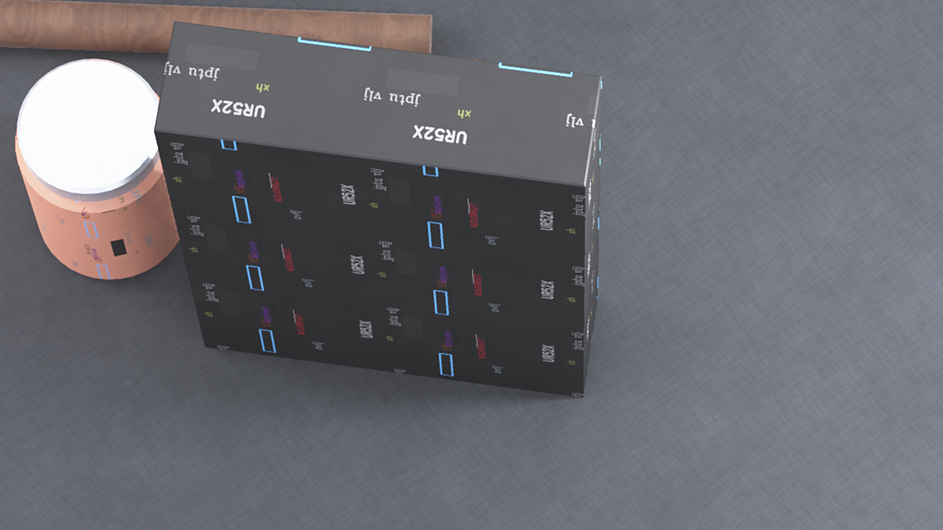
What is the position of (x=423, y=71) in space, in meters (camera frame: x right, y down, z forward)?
(-0.021, -0.086, 1.899)

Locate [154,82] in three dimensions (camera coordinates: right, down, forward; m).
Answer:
(-0.164, -0.095, 2.214)

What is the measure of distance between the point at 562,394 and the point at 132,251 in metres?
0.23

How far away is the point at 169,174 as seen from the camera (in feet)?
6.36

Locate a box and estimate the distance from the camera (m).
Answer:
(385, 206), 1.937 m

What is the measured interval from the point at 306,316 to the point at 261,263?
71 millimetres

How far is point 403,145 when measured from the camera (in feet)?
6.19

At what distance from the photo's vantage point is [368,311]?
2074mm

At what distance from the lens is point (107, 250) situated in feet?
6.99

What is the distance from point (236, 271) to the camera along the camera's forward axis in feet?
6.72

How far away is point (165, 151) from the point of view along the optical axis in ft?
6.28

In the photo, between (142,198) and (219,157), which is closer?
(219,157)

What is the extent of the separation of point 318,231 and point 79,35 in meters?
0.28

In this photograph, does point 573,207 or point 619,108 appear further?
point 619,108

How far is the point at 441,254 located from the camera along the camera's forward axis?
1985mm

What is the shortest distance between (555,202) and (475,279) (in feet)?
0.39

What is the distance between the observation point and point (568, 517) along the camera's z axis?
2127mm
